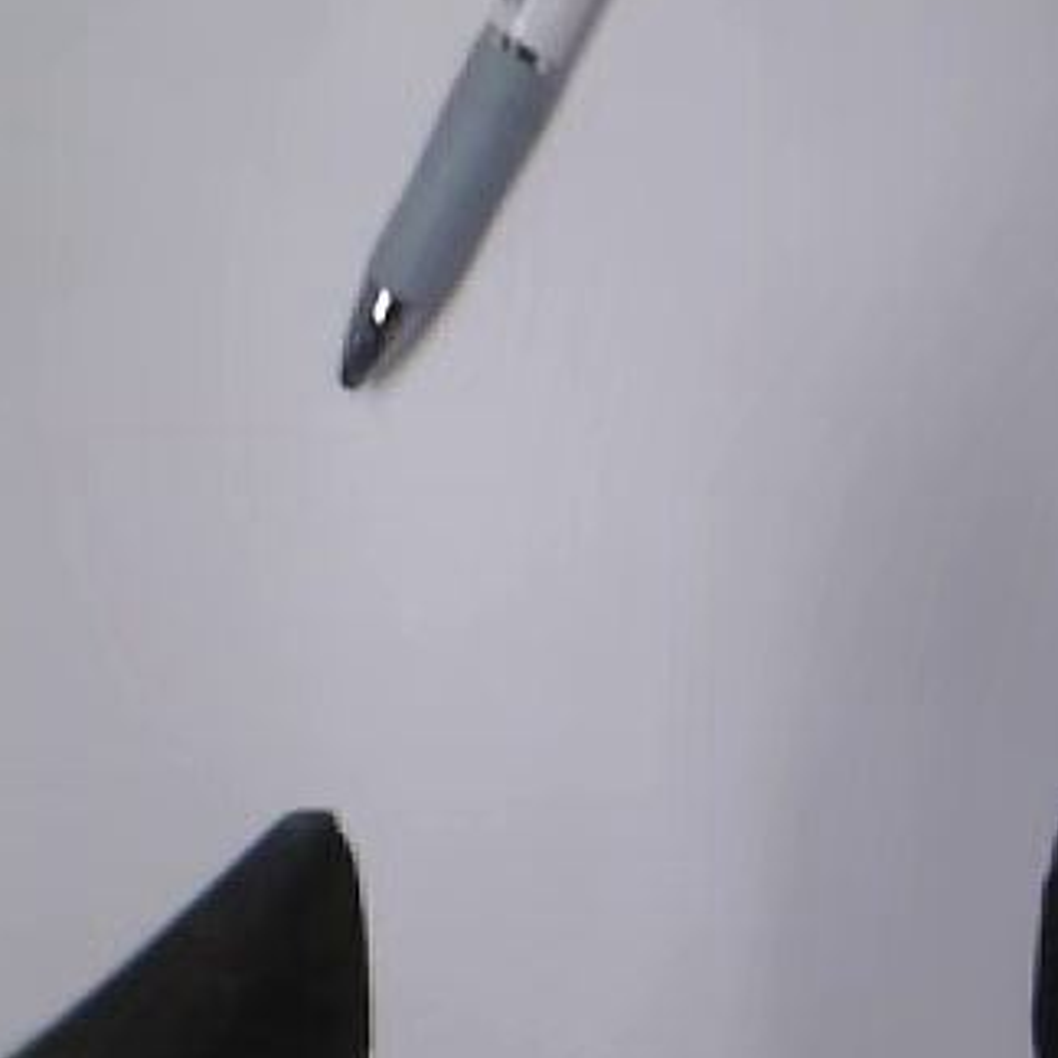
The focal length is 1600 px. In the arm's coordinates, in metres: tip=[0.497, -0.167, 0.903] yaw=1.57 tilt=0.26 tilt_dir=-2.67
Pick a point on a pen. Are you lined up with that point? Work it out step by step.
Pen: at (501, 99)
Going straight down, the gripper lands at: (789, 604)
Offset right in the picture ≈ -0.040 m
Offset up in the picture ≈ 0.073 m
Picture right, in the arm's axes = (cos(yaw), sin(yaw)) = (cos(1.57), sin(1.57)) = (0.001, 1.000)
Picture up, in the arm's axes = (-sin(yaw), cos(yaw)) = (-1.000, 0.001)
Move = offset right · picture right + offset up · picture up = -0.040 · (0.001, 1.000) + 0.073 · (-1.000, 0.001) = (-0.073, -0.040) m
New position = tip + move = (0.497, -0.167) + (-0.073, -0.040) = (0.424, -0.207) m
Distance to move = √((-0.073)² + (-0.040)²) = 0.083 m
Lined up (within 0.02 m)? 0.083 ≥ 0.02, so no
